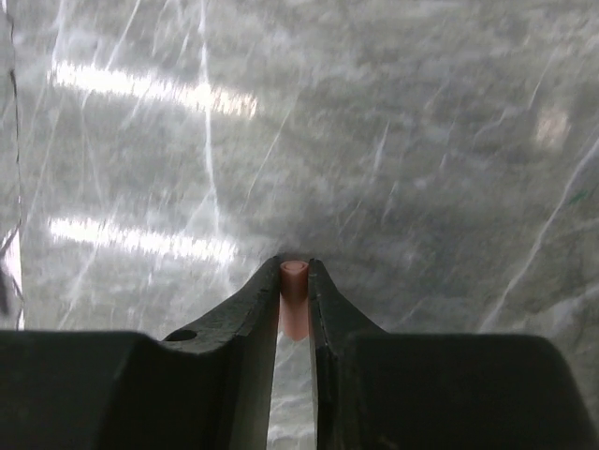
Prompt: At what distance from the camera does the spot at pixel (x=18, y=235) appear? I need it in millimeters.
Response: The depth is 149 mm.

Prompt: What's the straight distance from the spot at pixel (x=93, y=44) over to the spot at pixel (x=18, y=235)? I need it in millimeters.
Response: Best guess: 83 mm.

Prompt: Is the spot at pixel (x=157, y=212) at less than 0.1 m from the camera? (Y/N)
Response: N

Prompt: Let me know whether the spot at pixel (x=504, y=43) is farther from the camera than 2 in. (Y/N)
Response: Y

